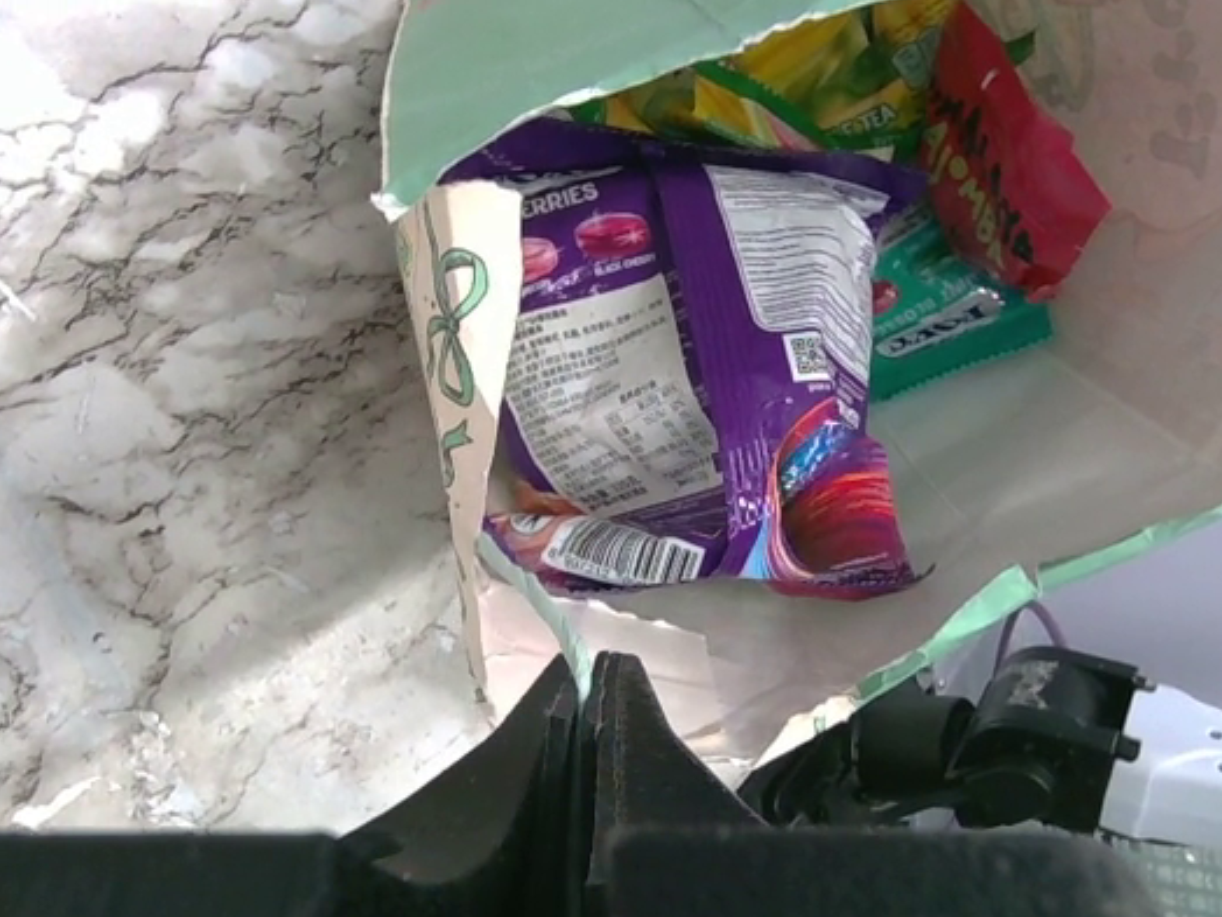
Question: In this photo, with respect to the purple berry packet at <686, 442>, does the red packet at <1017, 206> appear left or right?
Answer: Right

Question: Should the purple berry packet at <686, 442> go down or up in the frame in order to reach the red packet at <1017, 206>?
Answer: Up

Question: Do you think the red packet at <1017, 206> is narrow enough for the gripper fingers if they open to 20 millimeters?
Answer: No

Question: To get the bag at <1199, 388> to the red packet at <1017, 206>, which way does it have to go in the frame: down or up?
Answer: Up

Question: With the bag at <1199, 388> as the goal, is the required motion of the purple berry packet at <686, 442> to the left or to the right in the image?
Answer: Right

